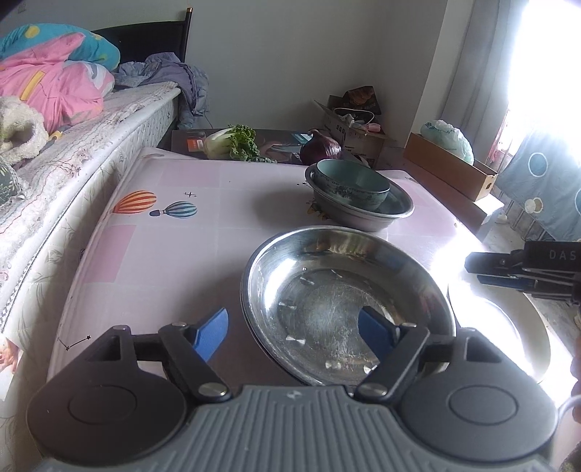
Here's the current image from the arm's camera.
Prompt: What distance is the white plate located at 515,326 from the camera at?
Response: about 27.3 cm

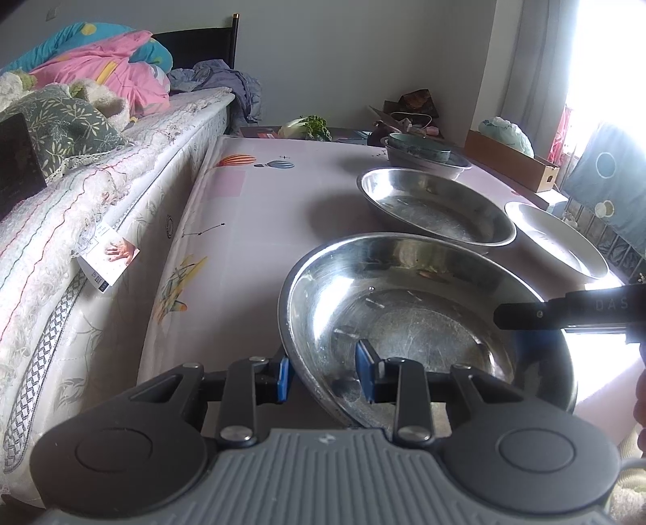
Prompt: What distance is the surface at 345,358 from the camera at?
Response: about 17.2 cm

